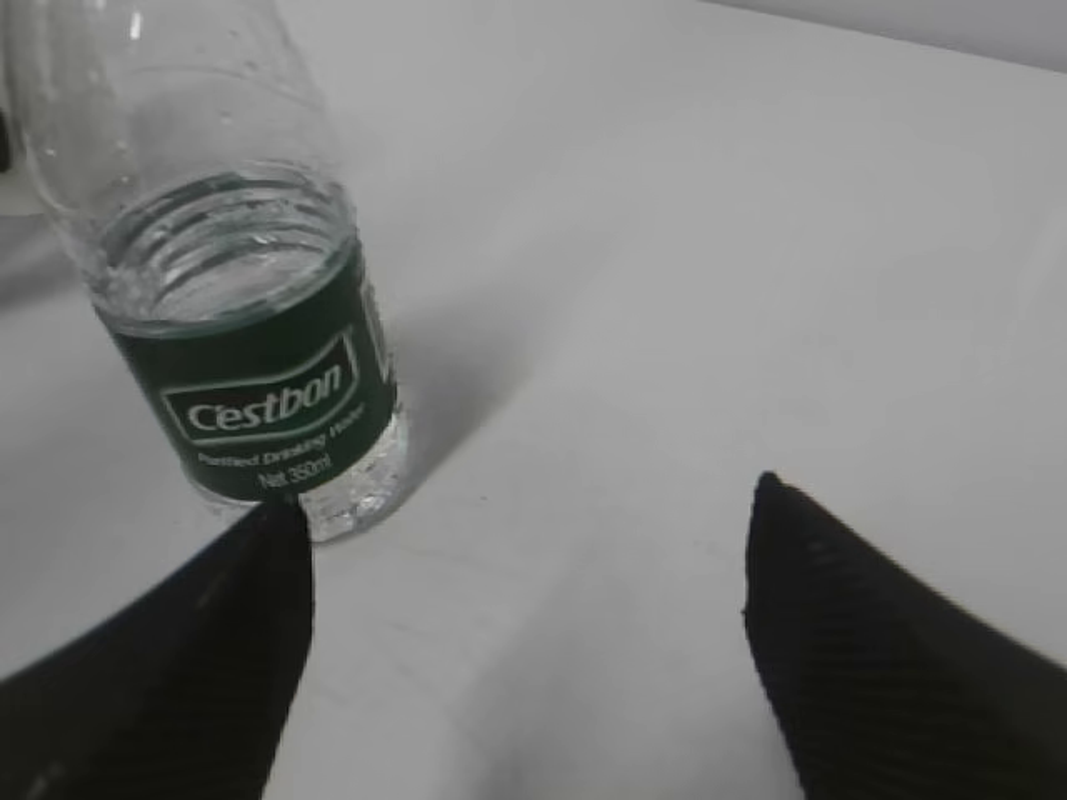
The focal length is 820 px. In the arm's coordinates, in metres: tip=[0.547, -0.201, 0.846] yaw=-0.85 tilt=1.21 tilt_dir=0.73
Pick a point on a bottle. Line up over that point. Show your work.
Bottle: at (224, 257)
Spot straight below the gripper: (528, 756)
Error right in the picture ~ -0.064 m
Error up in the picture ~ 0.073 m
Picture right, in the arm's axes = (cos(yaw), sin(yaw)) = (cos(-0.85), sin(-0.85)) = (0.660, -0.751)
Picture up, in the arm's axes = (-sin(yaw), cos(yaw)) = (0.751, 0.660)
Move = error right * picture right + error up * picture up = -0.064 * (0.660, -0.751) + 0.073 * (0.751, 0.660) = (0.013, 0.096) m
Goal = tip + move = (0.547, -0.201) + (0.013, 0.096) = (0.560, -0.105) m
Distance to move = sqrt(0.013**2 + 0.096**2) = 0.097 m
Lined up before moving (within 0.02 m)? 0.097 >= 0.02, so no
